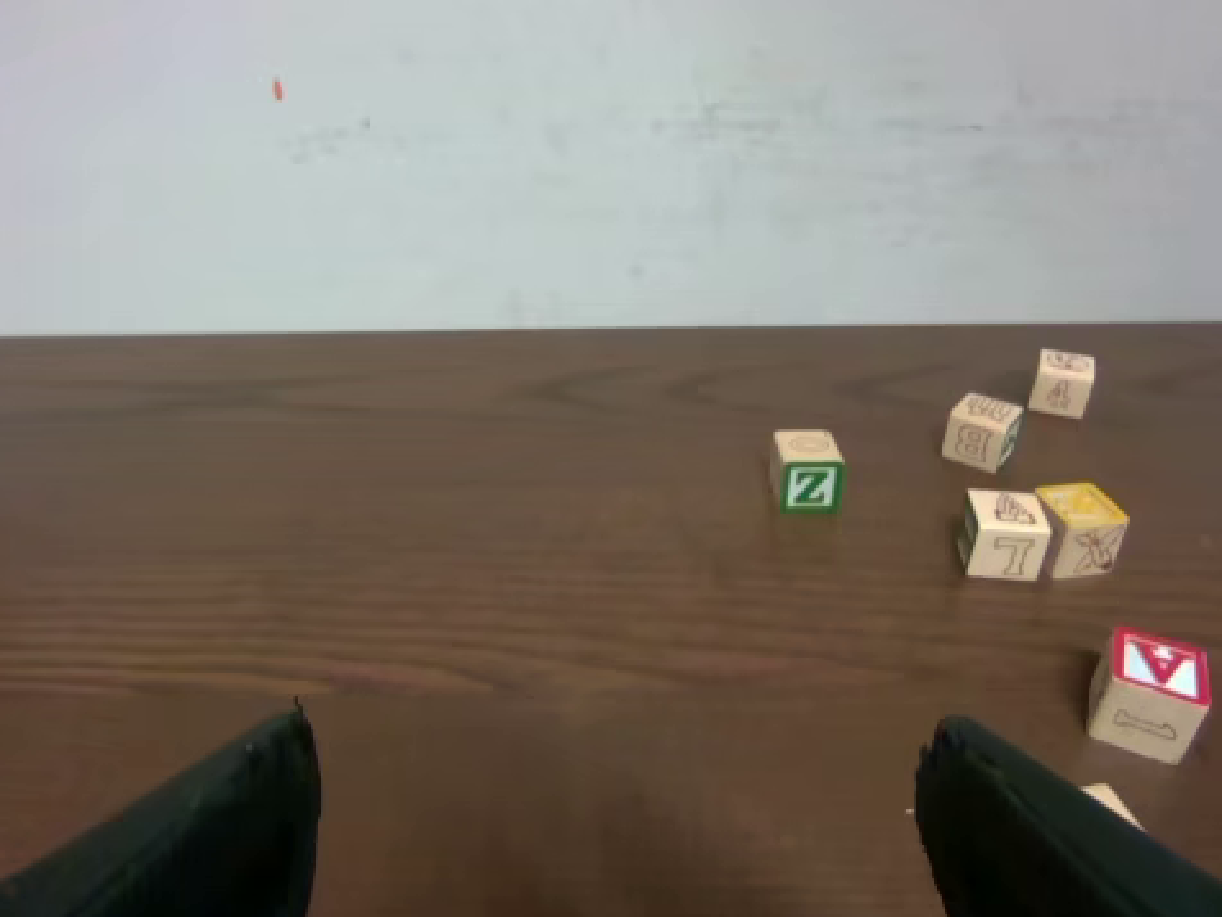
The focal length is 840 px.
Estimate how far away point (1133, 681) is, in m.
0.28
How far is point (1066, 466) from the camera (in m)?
0.45
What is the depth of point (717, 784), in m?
0.28
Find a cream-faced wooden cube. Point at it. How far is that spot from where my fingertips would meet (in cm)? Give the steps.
Where the fingertips would meet: pixel (614, 757), depth: about 9.5 cm
Cream-faced wooden cube: pixel (1148, 689), depth: about 27.9 cm
Forward = object depth - fingertip depth = 27.9 - 9.5 = 18.4 cm
Right of the fingertips: about 17.8 cm
Down from the fingertips: about 4.3 cm
Distance = sqrt(forward^2 + right^2 + down^2) = sqrt(18.4^2 + 17.8^2 + 4.3^2) = 26.0 cm
